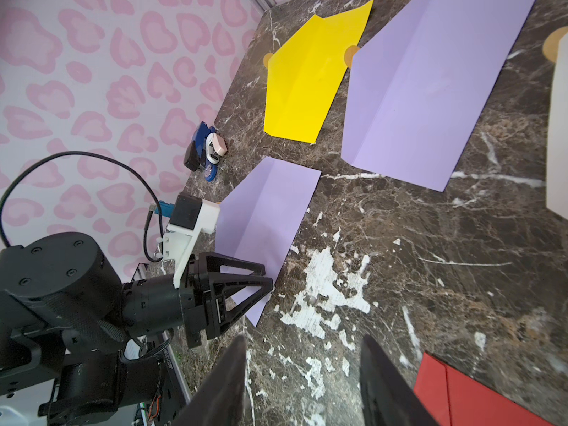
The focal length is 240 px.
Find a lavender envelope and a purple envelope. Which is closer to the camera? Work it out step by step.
Lavender envelope: pixel (264, 207), depth ≈ 38.7 cm
Purple envelope: pixel (425, 70), depth ≈ 27.5 cm
Compare the depths: 27.5 < 38.7
Answer: purple envelope
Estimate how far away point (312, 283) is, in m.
0.291
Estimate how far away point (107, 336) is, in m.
0.226
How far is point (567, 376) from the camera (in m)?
0.153
